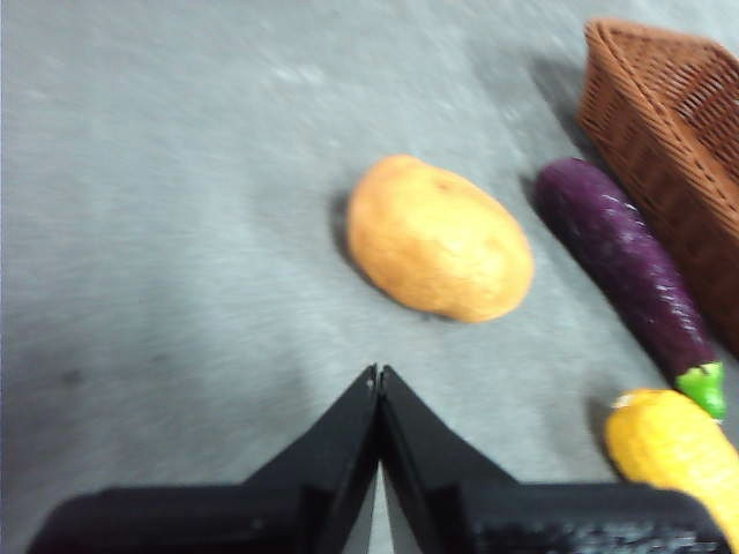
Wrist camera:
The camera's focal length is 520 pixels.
With a tolerance of 50 millimeters, is the gripper pointed at the purple eggplant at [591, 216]?
Answer: Nope
Quick one: lateral offset from the jaws to the yellow corn?
Answer: Right: 122 millimeters
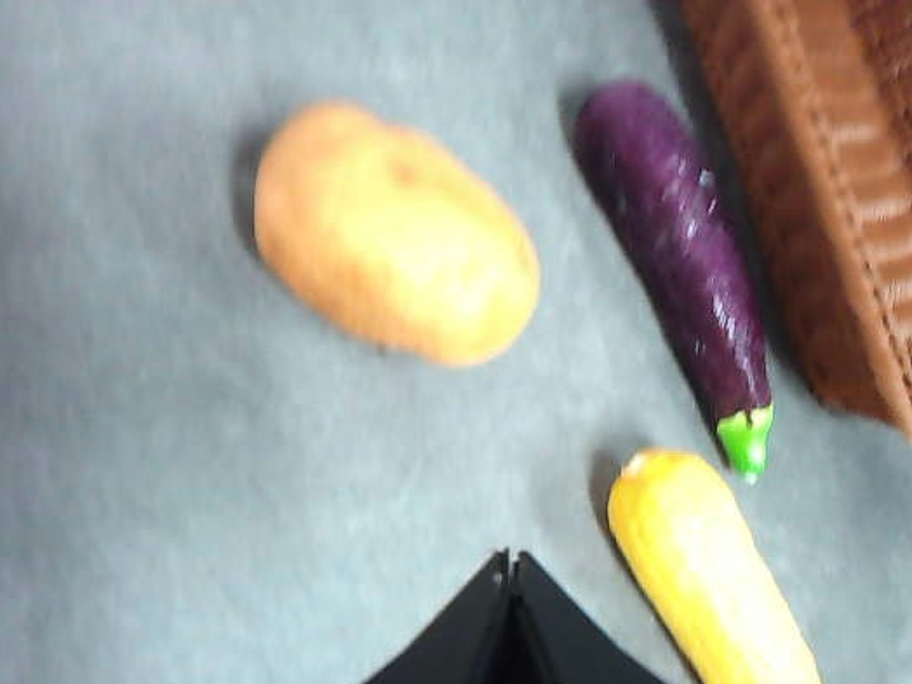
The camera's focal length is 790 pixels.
Quick one: lateral offset from the jaws to the purple eggplant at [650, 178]?
Answer: Right: 54 millimeters
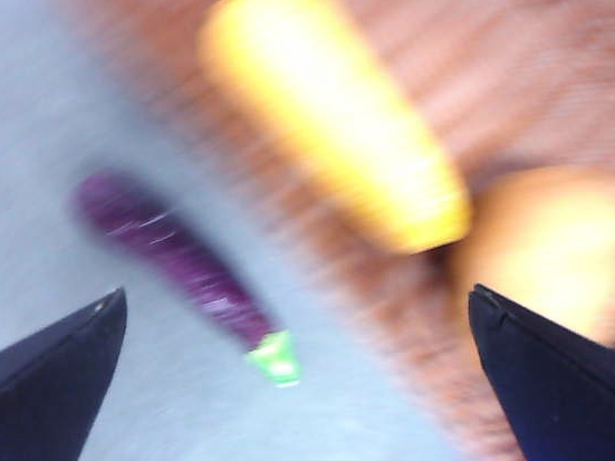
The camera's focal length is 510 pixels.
Quick one: lateral offset from the jaws to the purple eggplant?
Answer: Left: 108 millimeters
